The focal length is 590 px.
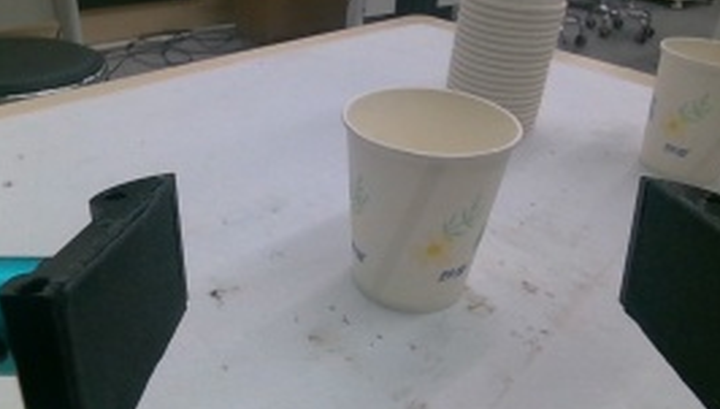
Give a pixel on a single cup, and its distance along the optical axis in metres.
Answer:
(429, 196), 0.222 metres

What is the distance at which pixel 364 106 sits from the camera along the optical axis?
25.2cm

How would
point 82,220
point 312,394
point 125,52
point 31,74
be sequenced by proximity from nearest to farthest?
point 312,394
point 82,220
point 31,74
point 125,52

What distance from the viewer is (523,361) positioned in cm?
23.9

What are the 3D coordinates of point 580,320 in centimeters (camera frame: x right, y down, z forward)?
(9.9, 5.2, 26.4)

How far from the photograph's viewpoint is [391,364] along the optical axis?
0.232 meters

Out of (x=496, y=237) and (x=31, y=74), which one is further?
(x=31, y=74)

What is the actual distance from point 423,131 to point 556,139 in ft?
0.686

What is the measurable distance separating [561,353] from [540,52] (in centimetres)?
23.4

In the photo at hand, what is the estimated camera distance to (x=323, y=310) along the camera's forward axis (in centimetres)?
25.6

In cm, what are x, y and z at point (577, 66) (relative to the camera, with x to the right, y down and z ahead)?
(22.9, -14.5, 62.0)

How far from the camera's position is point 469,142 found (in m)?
0.264

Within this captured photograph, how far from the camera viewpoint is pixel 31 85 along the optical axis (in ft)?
3.331

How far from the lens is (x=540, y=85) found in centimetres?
42.2

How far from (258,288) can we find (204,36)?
107.42 inches

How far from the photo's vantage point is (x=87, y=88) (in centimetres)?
45.2

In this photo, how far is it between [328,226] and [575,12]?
3.618 meters

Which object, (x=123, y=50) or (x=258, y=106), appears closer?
(x=258, y=106)
